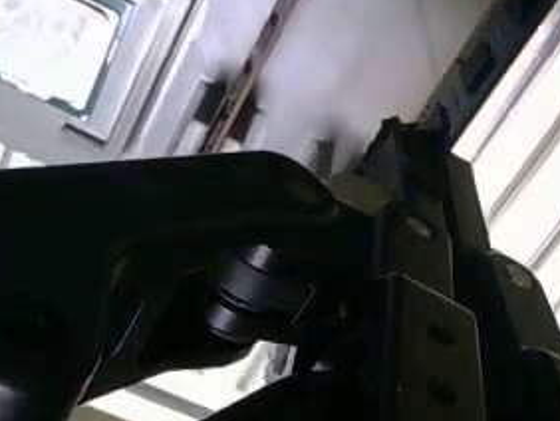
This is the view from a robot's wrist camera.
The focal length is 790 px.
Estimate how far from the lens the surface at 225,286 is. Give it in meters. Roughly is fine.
Estimated at 0.11 m.
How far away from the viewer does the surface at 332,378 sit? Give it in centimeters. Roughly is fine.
Close to 9 cm.
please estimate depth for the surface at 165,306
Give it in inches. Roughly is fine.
That's 4 in.
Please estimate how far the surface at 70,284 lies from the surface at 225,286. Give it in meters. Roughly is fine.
Just about 0.03 m.
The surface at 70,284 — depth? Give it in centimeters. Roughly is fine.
It's 8 cm away.
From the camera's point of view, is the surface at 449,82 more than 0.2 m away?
no
